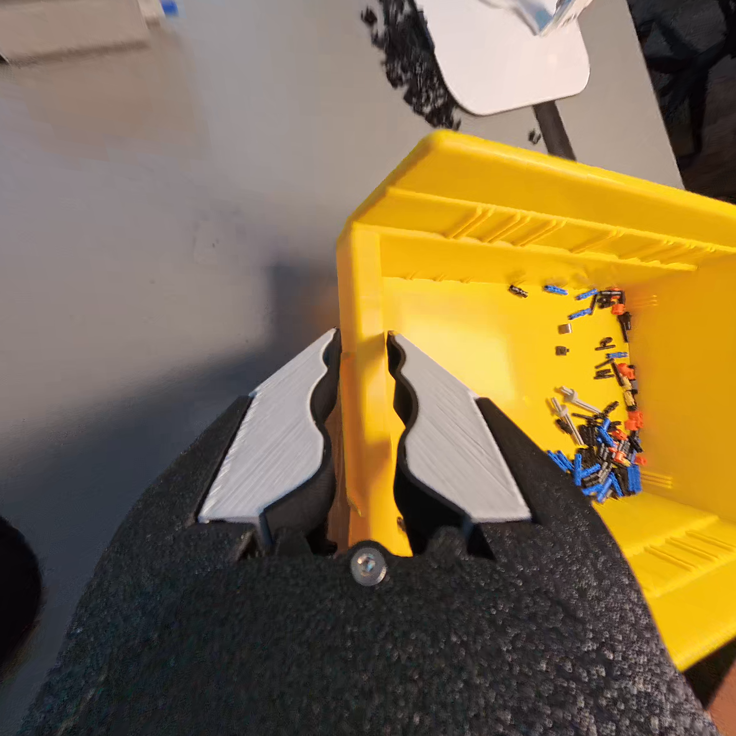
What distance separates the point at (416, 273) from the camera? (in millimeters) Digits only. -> 198
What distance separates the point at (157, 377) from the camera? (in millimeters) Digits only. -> 163
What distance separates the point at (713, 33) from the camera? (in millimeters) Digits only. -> 1679
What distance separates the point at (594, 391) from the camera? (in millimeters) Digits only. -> 266
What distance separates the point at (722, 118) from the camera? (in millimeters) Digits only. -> 1717
